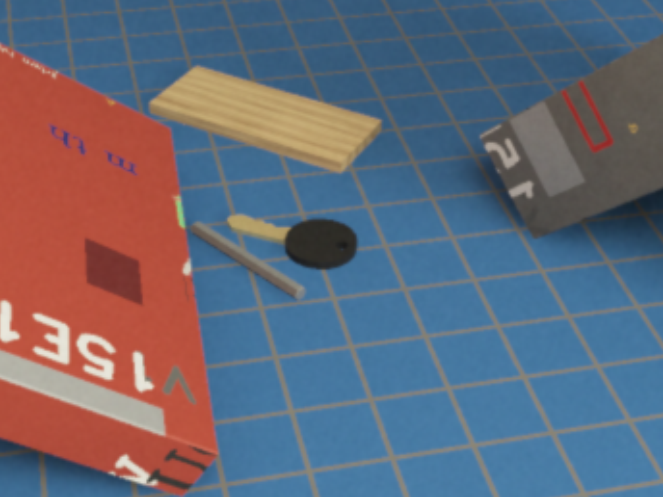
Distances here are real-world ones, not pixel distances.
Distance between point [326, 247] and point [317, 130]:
66 millimetres
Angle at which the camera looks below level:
37 deg
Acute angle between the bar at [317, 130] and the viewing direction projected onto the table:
63 deg
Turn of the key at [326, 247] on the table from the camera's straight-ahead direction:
79 deg
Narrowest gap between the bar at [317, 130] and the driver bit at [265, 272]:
51 millimetres
